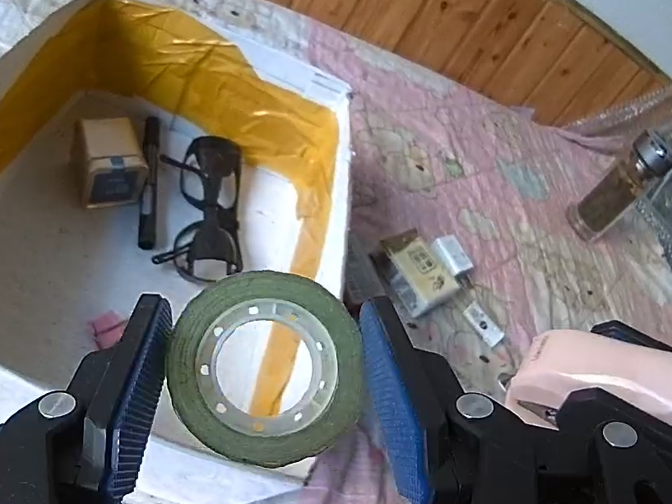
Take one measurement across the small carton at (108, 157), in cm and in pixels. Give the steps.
Real size ≈ 6.5 cm
Edges: (102, 118), (116, 204)
Apparent size = √((116 − 102)² + (204 − 118)²) = 87 px
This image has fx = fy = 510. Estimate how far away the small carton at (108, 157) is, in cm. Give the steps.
Depth = focal length × real size / apparent size = 510 × 6.5 / 87 = 38.1 cm
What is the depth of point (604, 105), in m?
0.798
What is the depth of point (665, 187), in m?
0.793
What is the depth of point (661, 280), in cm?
65.0
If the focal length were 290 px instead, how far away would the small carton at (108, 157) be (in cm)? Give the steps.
Depth = focal length × real size / apparent size = 290 × 6.5 / 87 = 21.7 cm
